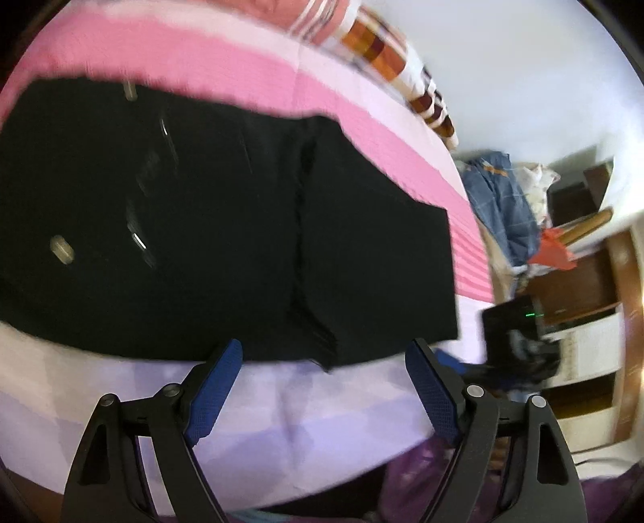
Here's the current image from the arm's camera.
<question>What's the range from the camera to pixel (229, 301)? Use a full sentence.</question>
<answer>Measured from the camera, pixel (229, 301) is 14.1 cm away.</answer>
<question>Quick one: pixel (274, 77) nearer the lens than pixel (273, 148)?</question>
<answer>No.</answer>
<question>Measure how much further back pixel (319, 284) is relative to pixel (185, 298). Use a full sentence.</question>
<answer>Relative to the camera, pixel (319, 284) is deeper than pixel (185, 298) by 6.6 cm.</answer>
